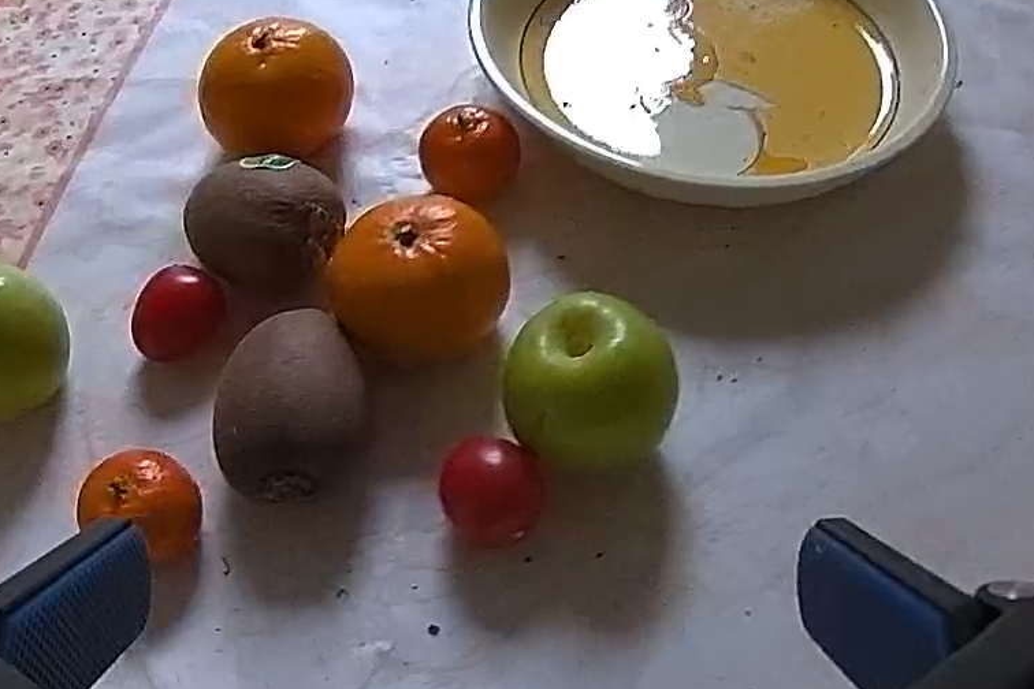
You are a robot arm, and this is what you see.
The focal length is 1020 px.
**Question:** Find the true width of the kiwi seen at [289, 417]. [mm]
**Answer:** About 48 mm

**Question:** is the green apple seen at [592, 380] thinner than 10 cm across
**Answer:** Yes

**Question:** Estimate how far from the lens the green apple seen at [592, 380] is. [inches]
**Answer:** About 11 in

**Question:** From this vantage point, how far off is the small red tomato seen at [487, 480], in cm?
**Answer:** About 29 cm

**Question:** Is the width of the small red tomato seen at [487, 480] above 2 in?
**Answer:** No

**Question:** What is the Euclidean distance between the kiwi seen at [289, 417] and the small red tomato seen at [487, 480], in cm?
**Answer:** About 6 cm

